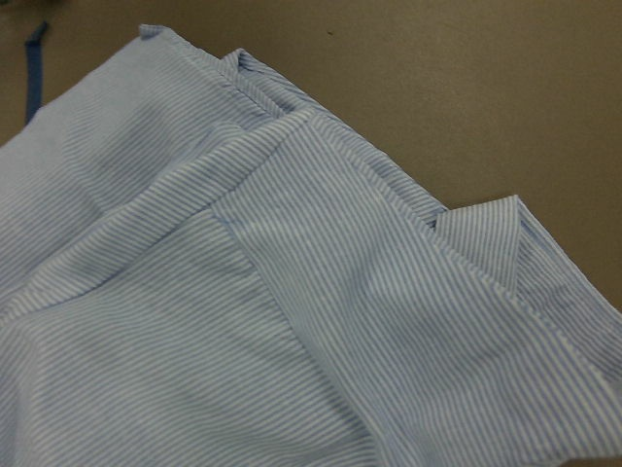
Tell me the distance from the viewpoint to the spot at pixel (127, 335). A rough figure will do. About 22 cm
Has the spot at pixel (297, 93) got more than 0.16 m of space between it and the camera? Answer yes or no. Yes
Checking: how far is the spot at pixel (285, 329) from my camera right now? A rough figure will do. About 21 cm
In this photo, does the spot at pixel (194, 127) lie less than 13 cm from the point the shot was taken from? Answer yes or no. No
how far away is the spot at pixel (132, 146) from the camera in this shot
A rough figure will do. About 25 cm
